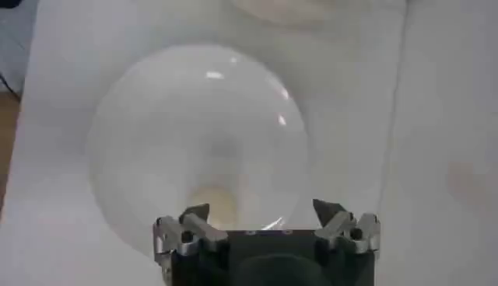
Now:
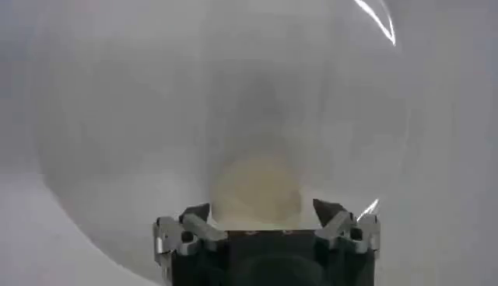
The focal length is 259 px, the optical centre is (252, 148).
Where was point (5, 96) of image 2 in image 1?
[63, 130]
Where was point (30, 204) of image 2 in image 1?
[64, 198]
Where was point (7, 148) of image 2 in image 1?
[60, 161]
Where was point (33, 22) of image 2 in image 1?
[89, 89]
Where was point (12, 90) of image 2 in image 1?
[68, 127]
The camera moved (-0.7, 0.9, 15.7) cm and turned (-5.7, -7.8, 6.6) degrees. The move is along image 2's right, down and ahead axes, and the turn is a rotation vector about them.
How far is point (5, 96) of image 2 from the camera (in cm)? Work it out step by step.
In image 1: (63, 130)
Lens distortion: small
With the camera's turn undone = (63, 130) rotated by (5.7, 7.8, -6.6) degrees = (109, 125)
Disparity in x = 109 - 5 = 104 px
Pixels from centre = 109 - 252 = -143 px
Depth = (focal length × move right - pixels from centre × move ahead) / disparity = (259 × (-0.7) - (-143) × 15.7) / 104 = (-181.3 - (-2245.1)) / 104 = 2063.8 / 104 = 19.8 cm
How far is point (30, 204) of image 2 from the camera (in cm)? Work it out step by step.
In image 1: (64, 198)
Lens distortion: small
With the camera's turn undone = (64, 198) rotated by (5.7, 7.8, -6.6) degrees = (120, 186)
Disparity in x = 120 - 30 = 90 px
Pixels from centre = 120 - 252 = -132 px
Depth = (focal length × move right - pixels from centre × move ahead) / disparity = (259 × (-0.7) - (-132) × 15.7) / 90 = (-181.3 - (-2072.4)) / 90 = 1891.1 / 90 = 21.0 cm
